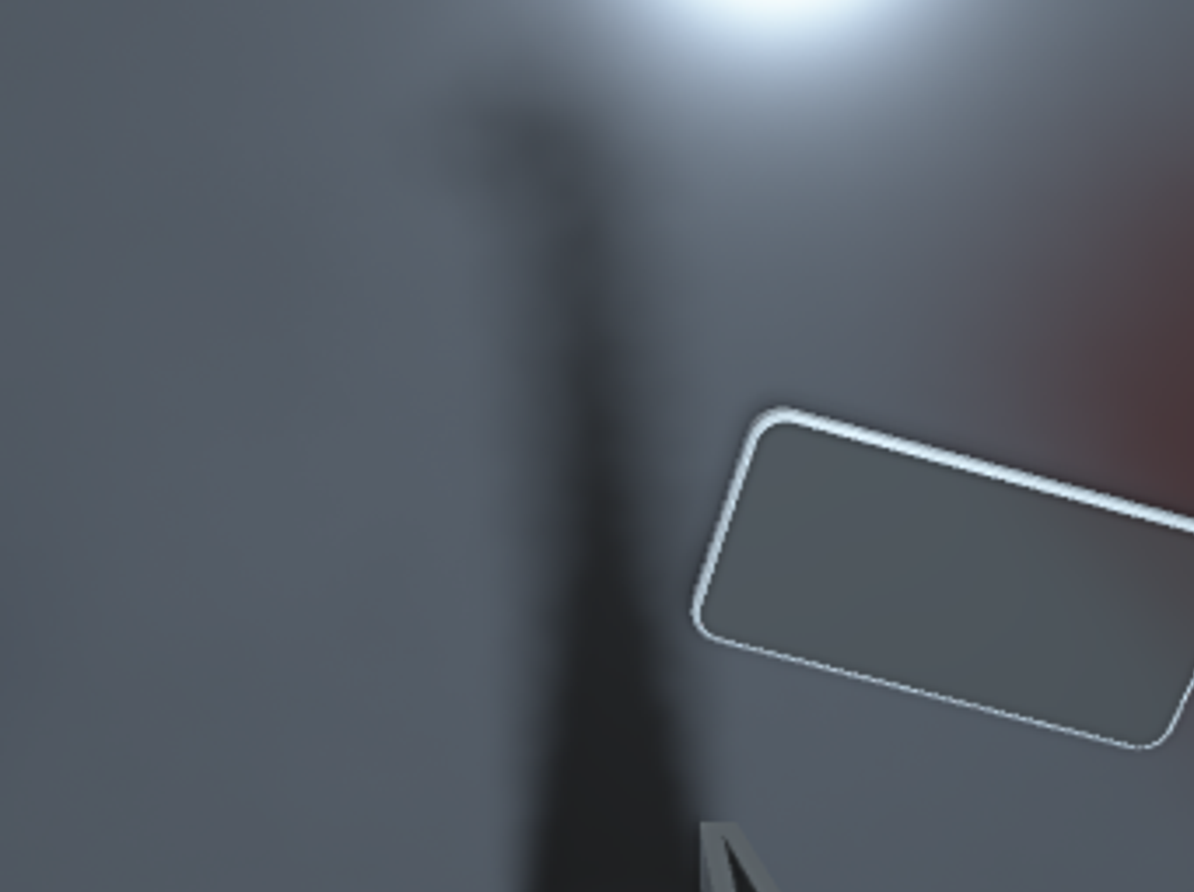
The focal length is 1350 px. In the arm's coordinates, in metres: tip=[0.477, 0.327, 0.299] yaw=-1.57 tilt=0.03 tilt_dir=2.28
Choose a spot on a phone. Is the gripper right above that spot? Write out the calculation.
Phone: at (964, 578)
Spot straight below the gripper: (500, 273)
Offset right in the picture ≈ 0.127 m
Offset up in the picture ≈ -0.088 m
Picture right, in the arm's axes = (cos(yaw), sin(yaw)) = (cos(-1.57), sin(-1.57)) = (0.001, -1.000)
Picture up, in the arm's axes = (-sin(yaw), cos(yaw)) = (1.000, 0.001)
Move = offset right · picture right + offset up · picture up = 0.127 · (0.001, -1.000) + (-0.088) · (1.000, 0.001) = (-0.088, -0.127) m
New position = tip + move = (0.477, 0.327) + (-0.088, -0.127) = (0.389, 0.200) m
Distance to move = √((-0.088)² + (-0.127)²) = 0.155 m
Lined up (within 0.02 m)? 0.155 ≥ 0.02, so no
